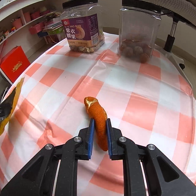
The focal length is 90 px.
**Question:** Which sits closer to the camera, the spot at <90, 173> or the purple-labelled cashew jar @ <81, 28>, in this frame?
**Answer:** spot at <90, 173>

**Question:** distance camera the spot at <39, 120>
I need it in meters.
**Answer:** 0.152

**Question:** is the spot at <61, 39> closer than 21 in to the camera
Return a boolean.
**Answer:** False

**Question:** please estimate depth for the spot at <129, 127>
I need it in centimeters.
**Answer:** 13.3

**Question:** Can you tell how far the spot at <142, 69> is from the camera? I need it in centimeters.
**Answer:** 19.3

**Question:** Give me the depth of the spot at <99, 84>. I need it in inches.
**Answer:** 7.1

